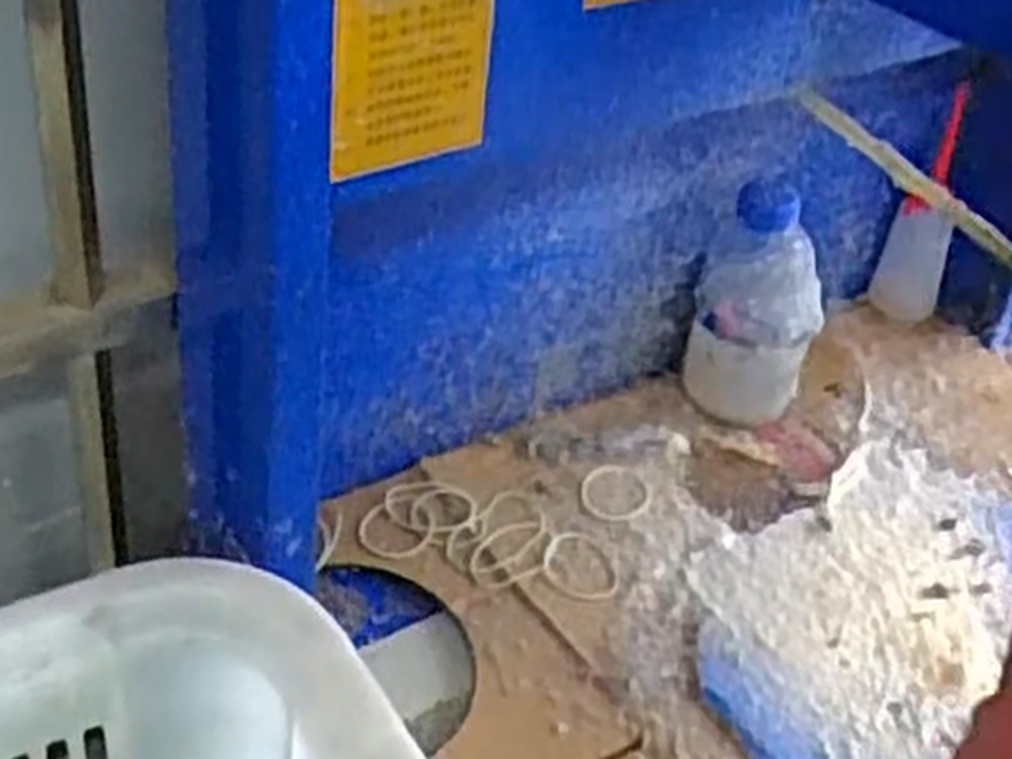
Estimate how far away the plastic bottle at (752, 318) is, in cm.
92.4
